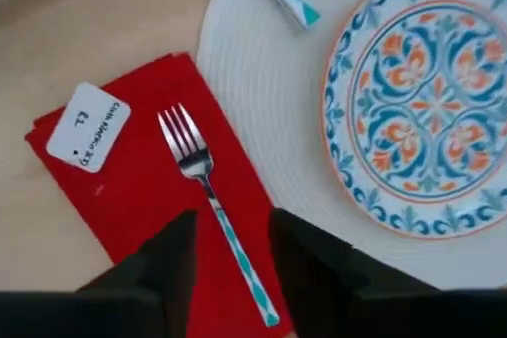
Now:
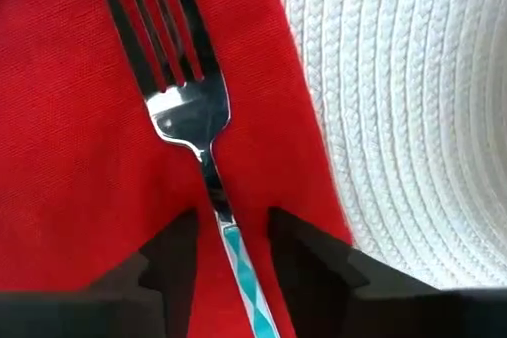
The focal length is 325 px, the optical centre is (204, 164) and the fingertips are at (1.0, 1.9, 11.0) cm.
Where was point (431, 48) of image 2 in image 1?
[288, 134]
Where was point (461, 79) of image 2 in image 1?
[309, 147]
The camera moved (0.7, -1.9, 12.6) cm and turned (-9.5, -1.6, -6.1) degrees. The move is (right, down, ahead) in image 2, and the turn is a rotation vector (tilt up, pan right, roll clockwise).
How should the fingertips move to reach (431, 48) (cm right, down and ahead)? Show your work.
Match in image 1: (288, 134)
Lens distortion: small
Corrected for the turn = (288, 134) rotated by (9.5, 1.6, 6.1) degrees = (306, 88)
Parallax in x = 306 − 431 = -125 px
Pixels from centre = 306 − 204 = 102 px
Depth = (focal length × move right − pixels from centre × move ahead) / parallax = (325 × 0.7 − 102 × 12.6) / (-125) = (227.5 − 1285.2) / (-125) = -1057.7 / (-125) = 8.5 cm
Right of the camera = (x − centre x) × depth / focal length = (431 − 204) × 8.5 / 325 = 5.9 cm
Down from the camera = (y − centre y) × depth / focal length = (48 − 164) × 8.5 / 325 = -3.0 cm
From the fingertips = (right, down, depth) − fingertips = (5.9, -3.0, 8.5) − (1.0, 1.9, 11.0) = (4.9, -4.9, -2.5) cm
Between the fingers? no
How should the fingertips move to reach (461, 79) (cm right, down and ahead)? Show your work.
Match in image 1: (309, 147)
Lens distortion: small
Corrected for the turn = (309, 147) rotated by (9.5, 1.6, 6.1) degrees = (326, 104)
Parallax in x = 326 − 461 = -135 px
Pixels from centre = 326 − 204 = 122 px
Depth = (focal length × move right − pixels from centre × move ahead) / parallax = (325 × 0.7 − 122 × 12.6) / (-135) = (227.5 − 1537.2) / (-135) = -1309.7 / (-135) = 9.7 cm
Right of the camera = (x − centre x) × depth / focal length = (461 − 204) × 9.7 / 325 = 7.7 cm
Down from the camera = (y − centre y) × depth / focal length = (79 − 164) × 9.7 / 325 = -2.5 cm
From the fingertips = (right, down, depth) − fingertips = (7.7, -2.5, 9.7) − (1.0, 1.9, 11.0) = (6.7, -4.4, -1.3) cm
Between the fingers? no
